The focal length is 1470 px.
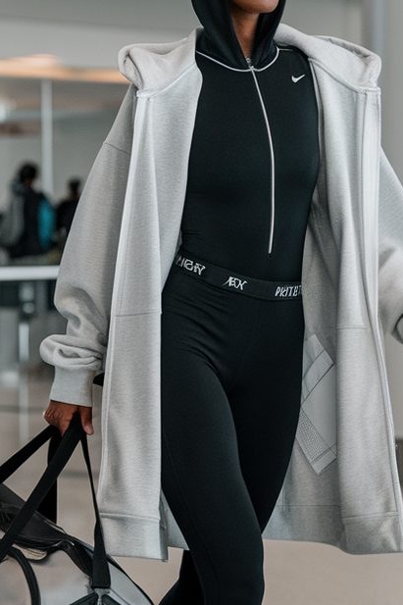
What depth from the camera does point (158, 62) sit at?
8.28ft

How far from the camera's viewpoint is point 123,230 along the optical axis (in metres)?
2.46

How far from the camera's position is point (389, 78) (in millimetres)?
7464

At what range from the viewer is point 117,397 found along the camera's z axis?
2.46 m

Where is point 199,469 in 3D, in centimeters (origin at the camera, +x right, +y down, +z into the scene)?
(0, 27, 240)

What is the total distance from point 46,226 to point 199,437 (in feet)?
40.2

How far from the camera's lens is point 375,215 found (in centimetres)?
260

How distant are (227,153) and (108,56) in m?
14.9

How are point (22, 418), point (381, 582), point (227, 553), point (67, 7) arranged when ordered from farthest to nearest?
point (67, 7) > point (22, 418) > point (381, 582) > point (227, 553)

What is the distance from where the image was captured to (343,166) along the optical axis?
257cm

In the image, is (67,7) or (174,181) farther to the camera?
(67,7)

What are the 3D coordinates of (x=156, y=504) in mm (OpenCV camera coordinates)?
(-75, 337, 2438)

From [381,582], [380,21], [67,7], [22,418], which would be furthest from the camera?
[67,7]

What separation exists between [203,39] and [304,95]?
0.21 metres

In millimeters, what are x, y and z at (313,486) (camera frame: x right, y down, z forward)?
(202, 334, 2647)

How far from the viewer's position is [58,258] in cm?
1421

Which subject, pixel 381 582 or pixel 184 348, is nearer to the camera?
pixel 184 348

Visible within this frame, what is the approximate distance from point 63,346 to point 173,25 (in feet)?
49.0

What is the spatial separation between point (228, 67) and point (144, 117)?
0.65 feet

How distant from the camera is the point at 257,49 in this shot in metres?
2.58

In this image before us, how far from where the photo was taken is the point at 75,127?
63.6ft

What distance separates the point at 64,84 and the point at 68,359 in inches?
629

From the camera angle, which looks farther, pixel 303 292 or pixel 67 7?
pixel 67 7
